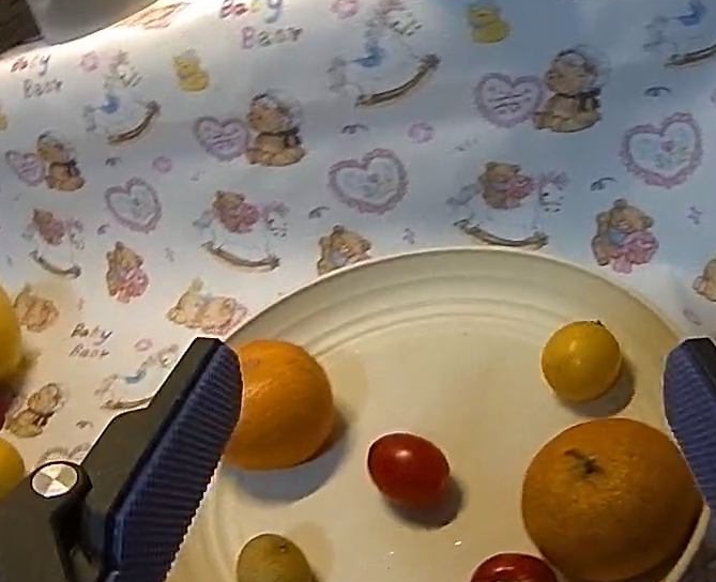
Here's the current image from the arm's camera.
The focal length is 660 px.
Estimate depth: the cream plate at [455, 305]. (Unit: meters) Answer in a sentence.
In camera coordinates, the cream plate at [455, 305] has a depth of 0.274 meters.
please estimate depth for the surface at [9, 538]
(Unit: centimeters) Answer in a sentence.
The depth of the surface at [9, 538] is 6.9 centimeters.
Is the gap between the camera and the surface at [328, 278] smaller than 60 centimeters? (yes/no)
Yes
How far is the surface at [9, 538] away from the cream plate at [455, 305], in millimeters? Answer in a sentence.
The direct distance between the surface at [9, 538] and the cream plate at [455, 305] works out to 223 millimeters.
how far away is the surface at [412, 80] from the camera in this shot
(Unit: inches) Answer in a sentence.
The surface at [412, 80] is at a depth of 10.1 inches.
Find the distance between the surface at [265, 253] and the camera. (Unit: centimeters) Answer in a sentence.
The z-distance from the camera to the surface at [265, 253] is 32.9 centimeters.
